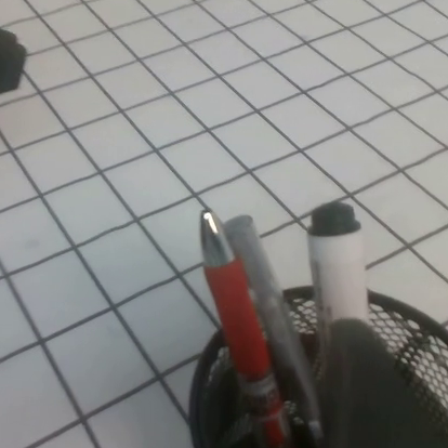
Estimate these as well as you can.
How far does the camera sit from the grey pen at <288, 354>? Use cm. 22 centimeters.
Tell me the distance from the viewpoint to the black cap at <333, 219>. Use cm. 20 centimeters.
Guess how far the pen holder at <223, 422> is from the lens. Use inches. 10 inches.
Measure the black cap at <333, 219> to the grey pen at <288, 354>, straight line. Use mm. 52 millimeters.
